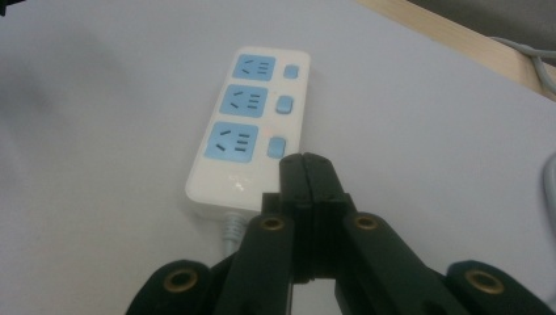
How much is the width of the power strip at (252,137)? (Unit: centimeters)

around 7.1 cm

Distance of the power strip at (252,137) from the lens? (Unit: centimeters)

around 21.1 cm

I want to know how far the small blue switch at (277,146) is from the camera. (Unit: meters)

around 0.207 m

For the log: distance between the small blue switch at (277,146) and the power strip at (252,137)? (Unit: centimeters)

around 2.0 cm

